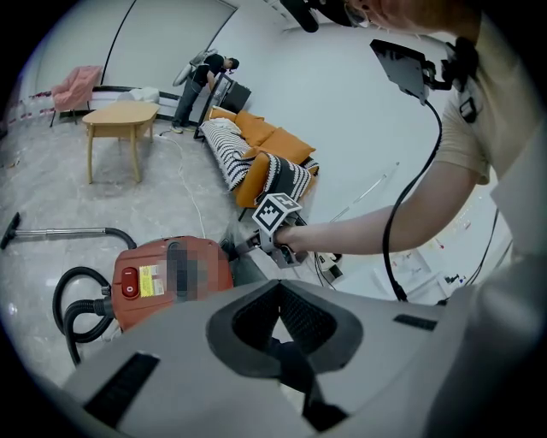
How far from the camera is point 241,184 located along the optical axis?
2.721 feet

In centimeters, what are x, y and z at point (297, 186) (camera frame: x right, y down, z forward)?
(17.1, -24.9, 99.9)

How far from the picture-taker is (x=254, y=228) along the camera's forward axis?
1.057 m

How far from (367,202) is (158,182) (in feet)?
5.567

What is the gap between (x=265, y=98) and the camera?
1633 mm

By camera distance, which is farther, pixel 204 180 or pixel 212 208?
pixel 204 180

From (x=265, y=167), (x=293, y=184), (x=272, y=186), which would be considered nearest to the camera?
(x=265, y=167)

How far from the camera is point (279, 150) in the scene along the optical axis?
3.711 ft

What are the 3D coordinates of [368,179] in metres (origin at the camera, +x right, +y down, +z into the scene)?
(0.766, -0.322, 0.904)

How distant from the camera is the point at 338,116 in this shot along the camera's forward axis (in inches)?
38.87

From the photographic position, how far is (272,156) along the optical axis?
726 millimetres

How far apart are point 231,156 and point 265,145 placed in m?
0.474

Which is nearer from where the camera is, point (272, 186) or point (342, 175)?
point (272, 186)

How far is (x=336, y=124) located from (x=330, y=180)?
1.850 ft

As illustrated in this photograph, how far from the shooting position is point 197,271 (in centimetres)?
23.4

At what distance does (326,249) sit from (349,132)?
1242 millimetres

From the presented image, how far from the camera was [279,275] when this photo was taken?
0.865 metres
